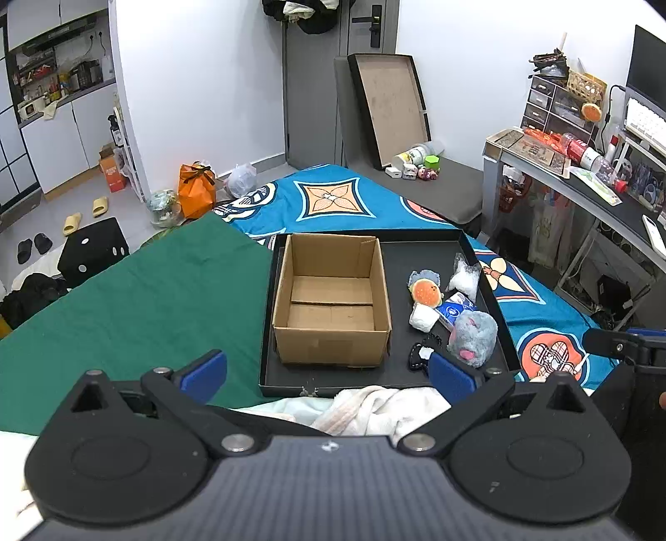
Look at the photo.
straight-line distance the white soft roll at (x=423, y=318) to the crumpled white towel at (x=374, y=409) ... 18.7 cm
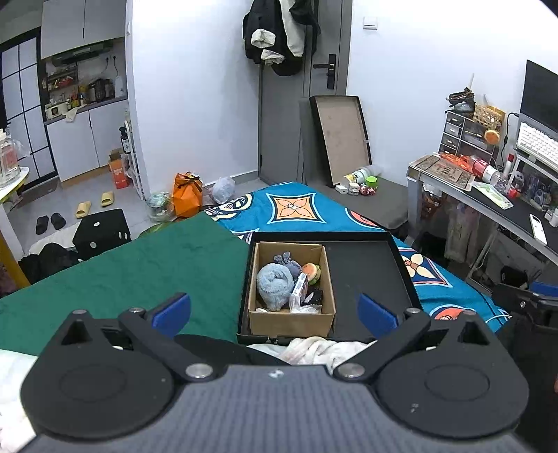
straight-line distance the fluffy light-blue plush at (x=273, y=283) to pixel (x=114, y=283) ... 44.1 cm
